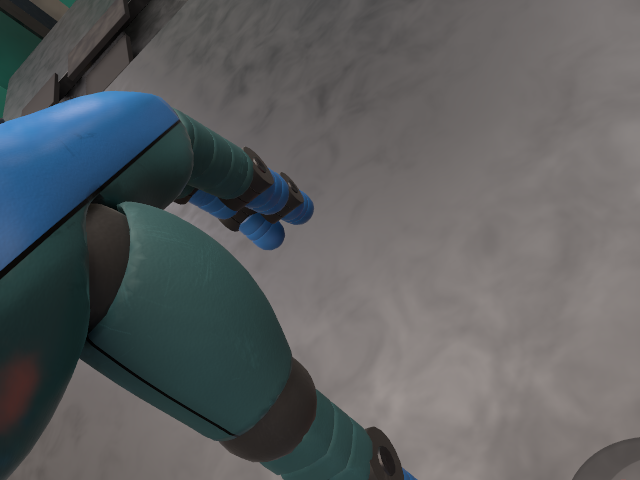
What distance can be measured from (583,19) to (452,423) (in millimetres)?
370

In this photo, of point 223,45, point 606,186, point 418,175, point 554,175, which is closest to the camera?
point 606,186

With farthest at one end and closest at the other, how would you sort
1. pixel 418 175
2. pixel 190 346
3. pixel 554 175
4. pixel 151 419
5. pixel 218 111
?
pixel 218 111, pixel 151 419, pixel 418 175, pixel 554 175, pixel 190 346

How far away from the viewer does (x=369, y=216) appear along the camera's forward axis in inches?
20.62

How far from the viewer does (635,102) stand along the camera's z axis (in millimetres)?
407

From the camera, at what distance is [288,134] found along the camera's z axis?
66.3 cm

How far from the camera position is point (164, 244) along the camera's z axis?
8.4 centimetres

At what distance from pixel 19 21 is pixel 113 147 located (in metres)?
4.319

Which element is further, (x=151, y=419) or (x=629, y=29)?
(x=151, y=419)

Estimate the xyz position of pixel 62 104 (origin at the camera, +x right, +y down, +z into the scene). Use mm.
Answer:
(-53, -28, 107)

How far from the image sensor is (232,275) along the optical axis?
0.092 meters

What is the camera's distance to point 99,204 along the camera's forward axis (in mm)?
87

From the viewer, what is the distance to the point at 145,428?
0.595m

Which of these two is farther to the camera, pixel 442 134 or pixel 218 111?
pixel 218 111

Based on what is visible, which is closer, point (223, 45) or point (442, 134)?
point (442, 134)

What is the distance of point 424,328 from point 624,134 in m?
0.217

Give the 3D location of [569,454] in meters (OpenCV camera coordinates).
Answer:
(0.161, 0.139, 0.337)

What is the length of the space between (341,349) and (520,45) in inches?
13.17

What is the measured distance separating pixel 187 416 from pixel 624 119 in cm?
42.7

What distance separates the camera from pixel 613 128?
1.343 feet

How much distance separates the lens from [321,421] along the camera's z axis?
0.109 metres

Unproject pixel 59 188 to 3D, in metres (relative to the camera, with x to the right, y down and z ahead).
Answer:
(-0.038, -0.008, 0.076)

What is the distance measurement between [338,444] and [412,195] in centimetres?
41.0
